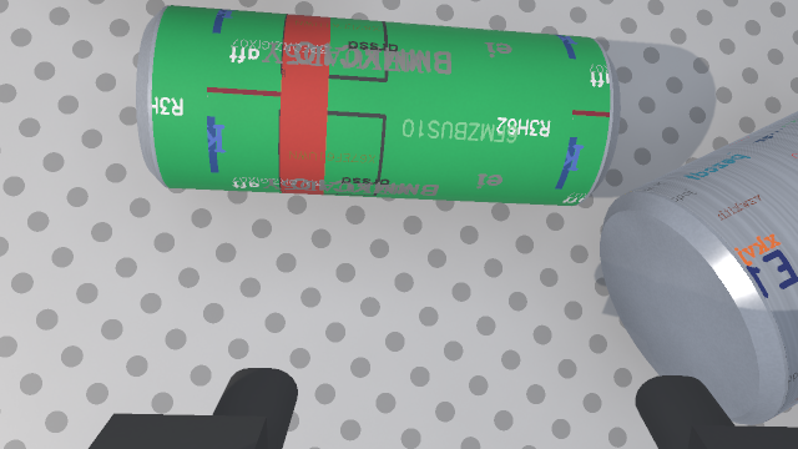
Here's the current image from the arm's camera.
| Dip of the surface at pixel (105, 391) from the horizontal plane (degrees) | 0 |
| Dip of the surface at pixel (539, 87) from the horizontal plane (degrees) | 0 |
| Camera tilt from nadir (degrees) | 12 |
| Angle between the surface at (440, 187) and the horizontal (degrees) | 73 |
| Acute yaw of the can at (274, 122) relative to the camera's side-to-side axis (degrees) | 1 |
